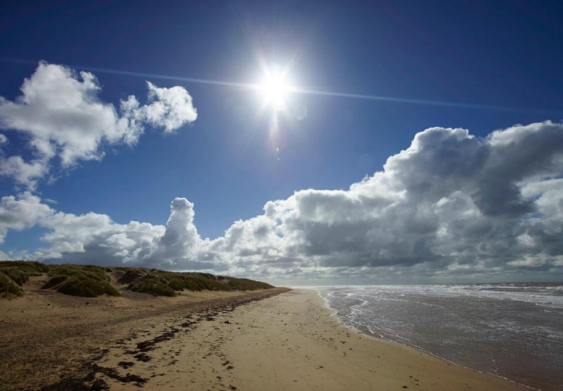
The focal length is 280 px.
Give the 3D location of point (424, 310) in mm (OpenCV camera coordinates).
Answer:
(12776, 10310, 25188)

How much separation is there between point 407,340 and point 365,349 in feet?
11.2

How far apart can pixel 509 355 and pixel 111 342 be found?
1531cm

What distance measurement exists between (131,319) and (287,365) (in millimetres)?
10757

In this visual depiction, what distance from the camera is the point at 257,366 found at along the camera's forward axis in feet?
28.9

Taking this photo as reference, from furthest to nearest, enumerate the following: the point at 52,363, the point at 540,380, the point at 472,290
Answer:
the point at 472,290, the point at 540,380, the point at 52,363

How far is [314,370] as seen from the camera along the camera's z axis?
8852mm

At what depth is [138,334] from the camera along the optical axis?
11.6 m

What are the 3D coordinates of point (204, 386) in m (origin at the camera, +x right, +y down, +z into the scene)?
(-1.87, 4.62, 6.82)

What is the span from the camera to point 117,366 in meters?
7.69

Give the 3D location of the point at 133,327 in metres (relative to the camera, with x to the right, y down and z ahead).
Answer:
(-6.91, 6.15, 13.14)

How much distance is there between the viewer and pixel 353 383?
7938 mm

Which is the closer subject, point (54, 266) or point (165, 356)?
point (165, 356)

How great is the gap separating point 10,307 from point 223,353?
13236mm

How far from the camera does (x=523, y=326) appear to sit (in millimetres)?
17109

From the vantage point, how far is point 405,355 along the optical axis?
1124cm

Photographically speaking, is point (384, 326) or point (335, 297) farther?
point (335, 297)

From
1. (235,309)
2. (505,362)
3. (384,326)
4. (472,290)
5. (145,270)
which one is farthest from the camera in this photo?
(472,290)

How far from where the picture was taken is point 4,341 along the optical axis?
9258mm

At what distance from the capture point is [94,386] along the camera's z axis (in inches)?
246

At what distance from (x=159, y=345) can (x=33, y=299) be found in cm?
1320

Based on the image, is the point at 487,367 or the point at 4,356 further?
the point at 487,367

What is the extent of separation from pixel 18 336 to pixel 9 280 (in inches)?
406
